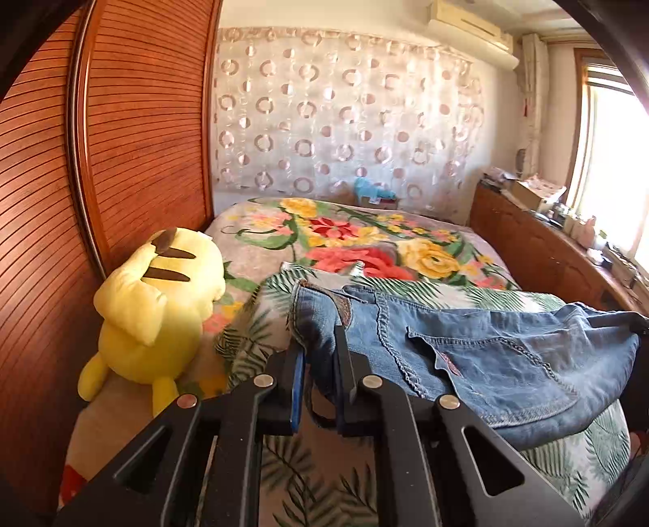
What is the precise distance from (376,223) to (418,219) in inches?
12.58

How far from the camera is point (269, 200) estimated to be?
124.8 centimetres

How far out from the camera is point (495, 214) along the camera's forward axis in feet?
5.281

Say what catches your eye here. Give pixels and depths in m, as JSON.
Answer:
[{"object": "folded blue jeans", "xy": [507, 356], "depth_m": 0.201}, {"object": "yellow plush toy", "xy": [158, 308], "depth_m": 0.345}, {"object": "leaf-print sheet", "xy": [324, 466], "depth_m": 0.154}, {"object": "slatted wooden wardrobe", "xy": [142, 121], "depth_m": 0.481}]

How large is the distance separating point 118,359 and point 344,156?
74.36 inches

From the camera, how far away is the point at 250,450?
0.048 meters

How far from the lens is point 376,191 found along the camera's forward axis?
185.9 centimetres

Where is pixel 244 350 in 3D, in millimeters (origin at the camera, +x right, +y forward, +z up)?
(-79, 253, -84)

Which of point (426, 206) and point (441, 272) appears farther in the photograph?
point (426, 206)

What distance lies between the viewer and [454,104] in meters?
1.447

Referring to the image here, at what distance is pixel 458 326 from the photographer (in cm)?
23.7

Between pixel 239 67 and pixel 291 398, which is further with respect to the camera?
pixel 239 67

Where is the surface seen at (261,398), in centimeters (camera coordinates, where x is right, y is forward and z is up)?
(-1.7, 6.9, -3.9)

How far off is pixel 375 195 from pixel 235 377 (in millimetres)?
1835

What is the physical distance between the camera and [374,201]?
1807 millimetres

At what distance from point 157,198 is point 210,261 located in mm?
368

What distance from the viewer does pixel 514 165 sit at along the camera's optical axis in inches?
64.68

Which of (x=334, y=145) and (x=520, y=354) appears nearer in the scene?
(x=520, y=354)
